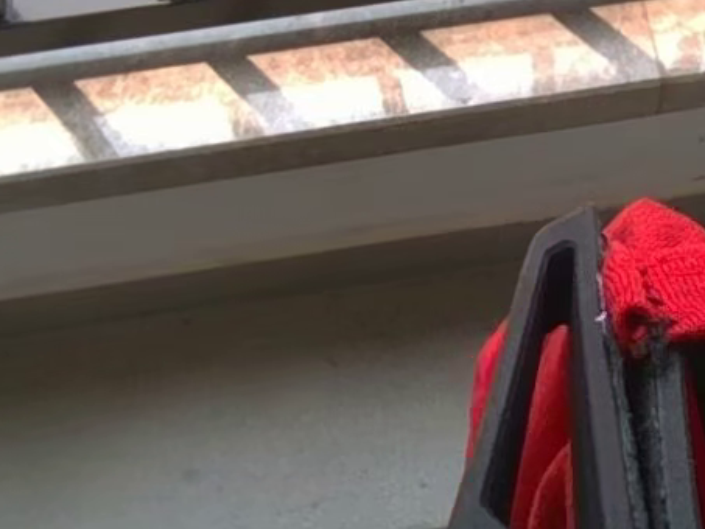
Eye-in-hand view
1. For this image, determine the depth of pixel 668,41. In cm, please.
about 72.9 cm
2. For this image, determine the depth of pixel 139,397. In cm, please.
about 99.7 cm
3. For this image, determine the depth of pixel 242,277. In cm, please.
about 97.2 cm
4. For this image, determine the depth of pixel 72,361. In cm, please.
about 102.5 cm
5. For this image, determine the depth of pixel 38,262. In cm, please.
about 90.8 cm
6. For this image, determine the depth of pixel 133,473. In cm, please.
about 96.6 cm
